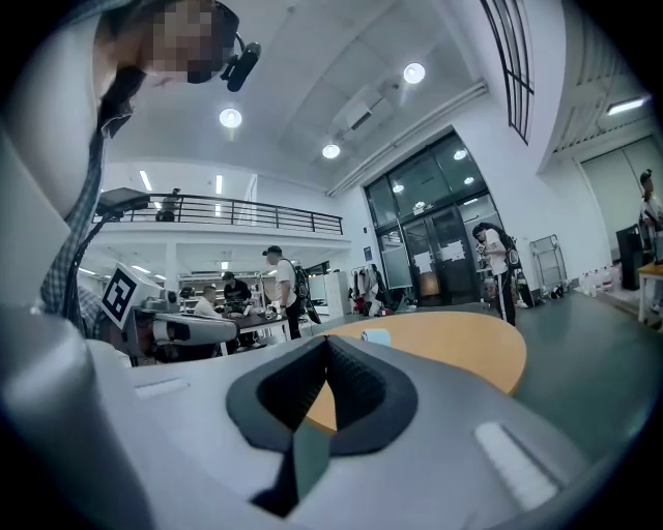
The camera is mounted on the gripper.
Q: Of pixel (209, 189) and pixel (219, 212), which sits deeper in the scene?
A: Pixel (209, 189).
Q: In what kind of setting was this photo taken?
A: A large indoor workshop or lab
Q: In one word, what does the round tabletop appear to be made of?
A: Wood
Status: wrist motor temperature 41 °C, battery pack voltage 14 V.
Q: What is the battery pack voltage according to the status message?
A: The battery pack voltage is 14 V.
Q: What's the z-distance of the spot at (375, 336) from the camera? Round it.
A: 0.3 m.
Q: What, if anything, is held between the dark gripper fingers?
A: The gripper isn't holding anything.
